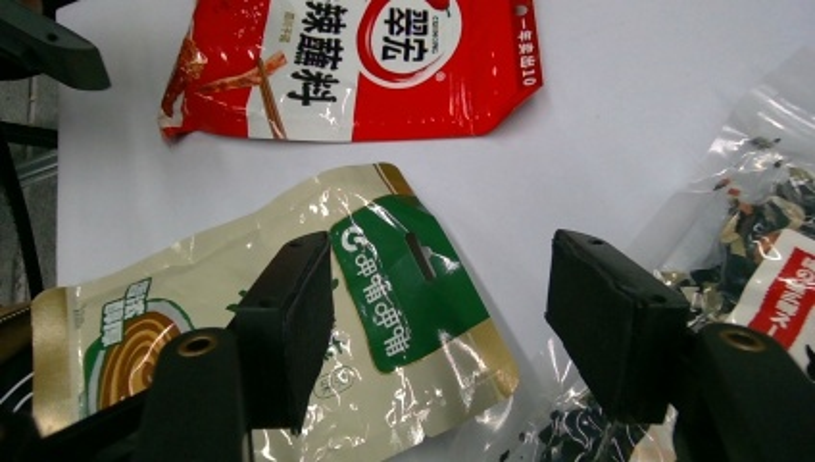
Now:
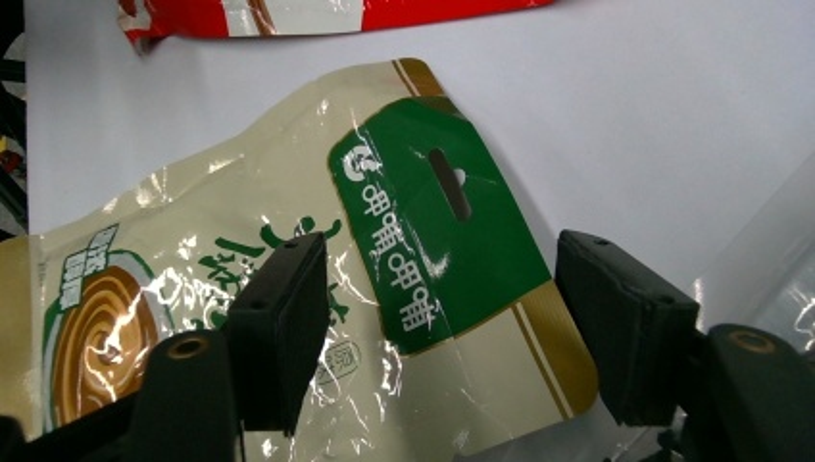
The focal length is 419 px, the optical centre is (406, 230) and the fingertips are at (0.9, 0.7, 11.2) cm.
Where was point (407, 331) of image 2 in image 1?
[389, 356]
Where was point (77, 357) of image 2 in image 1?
[125, 383]
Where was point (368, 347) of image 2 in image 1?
[360, 370]
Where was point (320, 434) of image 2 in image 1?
[322, 434]
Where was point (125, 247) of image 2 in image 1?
[162, 296]
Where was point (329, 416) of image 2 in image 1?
[330, 422]
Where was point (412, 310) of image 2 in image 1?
[393, 342]
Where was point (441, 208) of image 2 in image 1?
[414, 272]
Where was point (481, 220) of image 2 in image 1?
[442, 281]
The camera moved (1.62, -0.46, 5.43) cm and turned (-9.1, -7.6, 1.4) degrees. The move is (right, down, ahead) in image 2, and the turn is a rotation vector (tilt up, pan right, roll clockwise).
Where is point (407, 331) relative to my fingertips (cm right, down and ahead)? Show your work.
In image 1: (389, 356)
Lens distortion: small
Corrected for the turn = (389, 356) rotated by (9.1, 7.6, -1.4) degrees = (447, 286)
Shift in y = 286 - 331 = -45 px
Pixels from centre = 286 - 230 = 56 px
Depth = (focal length * move down - pixels from centre * move ahead) / shift = (419 * (-0.46) - 56 * 5.43) / (-45) = (-192.74 - 304.08) / (-45) = -496.82 / (-45) = 11.0 cm
Right of the camera = (x - centre x) * depth / focal length = (407 - 406) * 11.0 / 419 = 0.0 cm
Down from the camera = (y - centre y) * depth / focal length = (331 - 230) * 11.0 / 419 = 2.7 cm
From the fingertips = (right, down, depth) - fingertips = (0.0, 2.7, 11.0) - (0.9, 0.7, 11.2) = (-0.9, 2.0, -0.2) cm
If I closed now, would that point be between the fingertips? no
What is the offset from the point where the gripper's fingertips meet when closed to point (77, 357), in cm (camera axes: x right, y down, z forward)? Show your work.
In image 1: (125, 383)
Lens distortion: small
Corrected for the turn = (125, 383) rotated by (9.1, 7.6, -1.4) degrees = (212, 308)
Shift in x = 212 - 77 = 135 px
Pixels from centre = 212 - 406 = -194 px
Depth = (focal length * move right - pixels from centre * move ahead) / shift = (419 * 1.62 - (-194) * 5.43) / 135 = (678.78 - (-1053.42)) / 135 = 1732.2 / 135 = 12.8 cm
Right of the camera: about -10.2 cm
Down from the camera: about 3.9 cm
From the fingertips = (right, down, depth) - fingertips = (-10.2, 3.9, 12.8) - (0.9, 0.7, 11.2) = (-11.1, 3.2, 1.6) cm
If I closed now, would that point be between the fingertips? no
